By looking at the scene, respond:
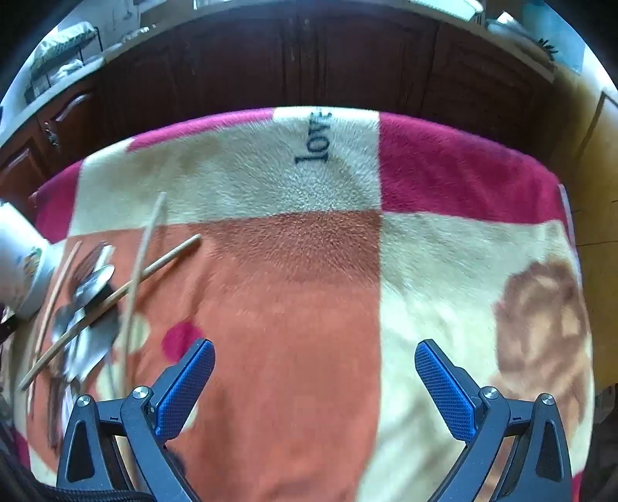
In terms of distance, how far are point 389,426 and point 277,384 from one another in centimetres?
6.1

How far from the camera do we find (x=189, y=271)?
13.7 centimetres

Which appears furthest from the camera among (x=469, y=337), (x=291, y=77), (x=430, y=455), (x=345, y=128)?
(x=291, y=77)

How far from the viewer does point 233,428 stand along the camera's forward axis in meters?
0.097

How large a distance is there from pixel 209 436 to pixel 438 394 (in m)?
0.111

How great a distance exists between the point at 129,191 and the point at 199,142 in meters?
0.077

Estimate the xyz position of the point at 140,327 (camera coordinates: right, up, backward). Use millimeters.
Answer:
(-109, -34, -121)

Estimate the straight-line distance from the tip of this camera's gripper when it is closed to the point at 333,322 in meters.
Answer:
0.016

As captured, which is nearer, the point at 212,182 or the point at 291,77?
the point at 212,182

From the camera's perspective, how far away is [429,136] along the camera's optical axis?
5.51 inches

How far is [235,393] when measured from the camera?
0.106 metres

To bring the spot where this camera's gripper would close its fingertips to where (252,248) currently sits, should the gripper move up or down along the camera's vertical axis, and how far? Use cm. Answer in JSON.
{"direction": "up", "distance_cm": 5.2}

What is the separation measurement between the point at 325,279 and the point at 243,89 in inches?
32.42

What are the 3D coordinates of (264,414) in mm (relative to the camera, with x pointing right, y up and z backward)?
(-23, -69, -101)

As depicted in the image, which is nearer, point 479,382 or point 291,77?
point 479,382

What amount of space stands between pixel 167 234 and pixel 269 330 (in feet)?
0.336

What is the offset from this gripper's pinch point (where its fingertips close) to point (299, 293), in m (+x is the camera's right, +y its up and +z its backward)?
(-0.007, 0.026, -0.002)

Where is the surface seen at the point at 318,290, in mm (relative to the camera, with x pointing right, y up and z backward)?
(4, -9, -132)

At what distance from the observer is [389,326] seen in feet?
0.403

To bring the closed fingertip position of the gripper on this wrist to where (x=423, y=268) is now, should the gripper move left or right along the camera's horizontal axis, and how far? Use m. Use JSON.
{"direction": "right", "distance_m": 0.066}

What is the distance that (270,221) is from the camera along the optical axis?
0.472 feet

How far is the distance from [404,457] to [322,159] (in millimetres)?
180

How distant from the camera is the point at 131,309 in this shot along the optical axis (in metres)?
0.123

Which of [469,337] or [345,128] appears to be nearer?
[469,337]

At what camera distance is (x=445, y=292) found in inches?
5.01

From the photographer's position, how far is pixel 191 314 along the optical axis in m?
0.126

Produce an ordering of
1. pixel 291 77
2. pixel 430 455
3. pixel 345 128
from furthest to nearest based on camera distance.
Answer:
pixel 291 77 > pixel 345 128 > pixel 430 455
